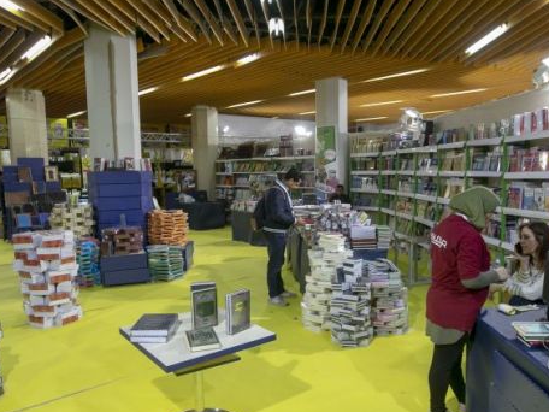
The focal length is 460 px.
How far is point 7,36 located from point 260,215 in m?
6.30

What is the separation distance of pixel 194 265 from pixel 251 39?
4315 mm

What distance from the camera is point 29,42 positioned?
354 inches

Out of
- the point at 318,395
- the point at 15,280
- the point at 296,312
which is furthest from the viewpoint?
the point at 15,280

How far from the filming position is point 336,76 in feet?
37.7

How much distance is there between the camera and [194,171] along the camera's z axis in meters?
17.3

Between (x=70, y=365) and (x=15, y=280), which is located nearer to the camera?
(x=70, y=365)

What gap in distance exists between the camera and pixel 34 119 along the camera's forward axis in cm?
1365

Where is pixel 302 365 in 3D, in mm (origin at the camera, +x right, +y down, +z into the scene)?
(266, 1479, 4232)

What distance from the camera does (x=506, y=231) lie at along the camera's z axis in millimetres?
5576

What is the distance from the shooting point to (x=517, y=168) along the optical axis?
17.6 feet

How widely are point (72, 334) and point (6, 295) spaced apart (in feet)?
8.12

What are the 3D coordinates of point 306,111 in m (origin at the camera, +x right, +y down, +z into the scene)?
(1.30, -3.75, 18.60)

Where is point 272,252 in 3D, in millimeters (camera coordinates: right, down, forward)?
(-16, 614, 6072)

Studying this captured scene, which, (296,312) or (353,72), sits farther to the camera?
(353,72)

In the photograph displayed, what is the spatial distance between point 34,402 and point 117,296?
3.07 m

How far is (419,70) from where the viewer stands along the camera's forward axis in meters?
10.9

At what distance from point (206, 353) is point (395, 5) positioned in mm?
6719

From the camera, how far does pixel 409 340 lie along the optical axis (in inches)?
188

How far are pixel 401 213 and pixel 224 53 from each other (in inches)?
187

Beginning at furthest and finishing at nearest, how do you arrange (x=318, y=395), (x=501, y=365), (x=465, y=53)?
(x=465, y=53) > (x=318, y=395) > (x=501, y=365)

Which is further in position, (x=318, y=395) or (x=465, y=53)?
(x=465, y=53)

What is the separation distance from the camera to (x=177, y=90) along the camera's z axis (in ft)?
44.3
